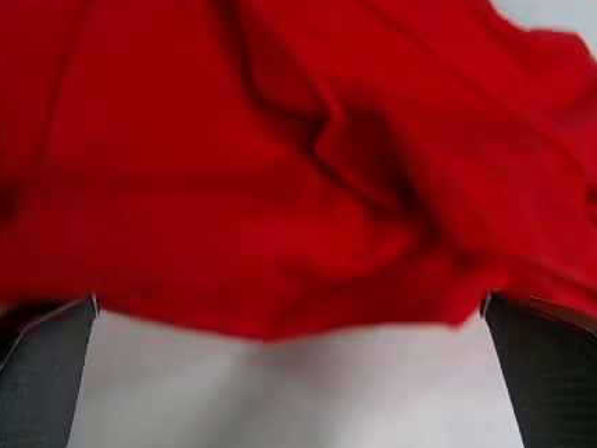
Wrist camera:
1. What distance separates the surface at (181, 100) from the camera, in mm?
The surface at (181, 100) sits about 112mm away.
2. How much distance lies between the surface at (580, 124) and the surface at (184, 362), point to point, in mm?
The distance is about 153mm.
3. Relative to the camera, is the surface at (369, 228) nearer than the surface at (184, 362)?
No.
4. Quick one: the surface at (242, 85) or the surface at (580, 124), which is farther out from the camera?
The surface at (580, 124) is deeper.
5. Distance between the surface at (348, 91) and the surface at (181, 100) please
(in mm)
I get 41mm.
